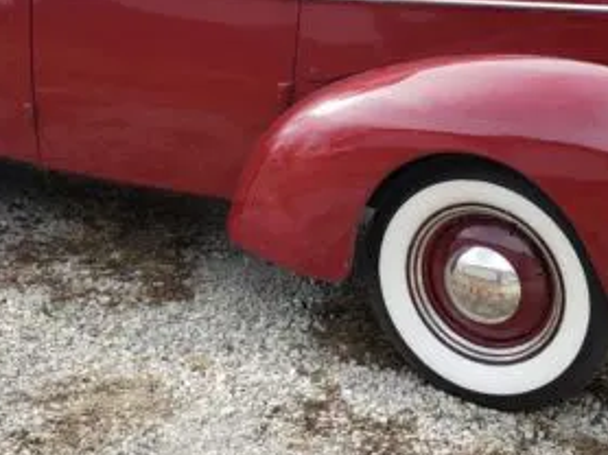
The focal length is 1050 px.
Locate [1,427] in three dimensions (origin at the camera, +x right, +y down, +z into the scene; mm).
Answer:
(-829, 544, 2933)

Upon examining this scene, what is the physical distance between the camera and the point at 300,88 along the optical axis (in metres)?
3.33

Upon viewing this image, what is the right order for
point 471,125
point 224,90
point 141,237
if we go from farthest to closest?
point 141,237 > point 224,90 > point 471,125

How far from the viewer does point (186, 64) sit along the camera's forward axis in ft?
11.2

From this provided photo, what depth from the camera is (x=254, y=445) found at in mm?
2867

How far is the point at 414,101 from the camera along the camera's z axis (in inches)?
114

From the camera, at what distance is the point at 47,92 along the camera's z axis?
146 inches

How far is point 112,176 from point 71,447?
1176 millimetres

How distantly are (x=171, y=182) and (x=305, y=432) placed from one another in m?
1.09

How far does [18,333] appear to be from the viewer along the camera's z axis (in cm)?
344

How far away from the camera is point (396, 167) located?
9.54ft

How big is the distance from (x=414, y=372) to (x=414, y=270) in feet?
1.11

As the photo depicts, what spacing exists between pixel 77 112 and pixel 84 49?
235mm

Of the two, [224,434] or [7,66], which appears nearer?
[224,434]

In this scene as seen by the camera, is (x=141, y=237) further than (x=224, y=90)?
Yes

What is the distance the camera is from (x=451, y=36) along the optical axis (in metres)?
3.15

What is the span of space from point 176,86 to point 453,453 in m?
1.48

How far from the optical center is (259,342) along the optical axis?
11.2ft

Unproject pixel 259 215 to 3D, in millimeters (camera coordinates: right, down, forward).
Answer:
(-135, -38, 3164)

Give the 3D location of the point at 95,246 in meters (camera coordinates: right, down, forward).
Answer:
(-0.81, 0.07, 4.11)

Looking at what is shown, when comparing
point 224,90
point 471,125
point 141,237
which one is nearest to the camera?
point 471,125

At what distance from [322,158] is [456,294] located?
21.2 inches
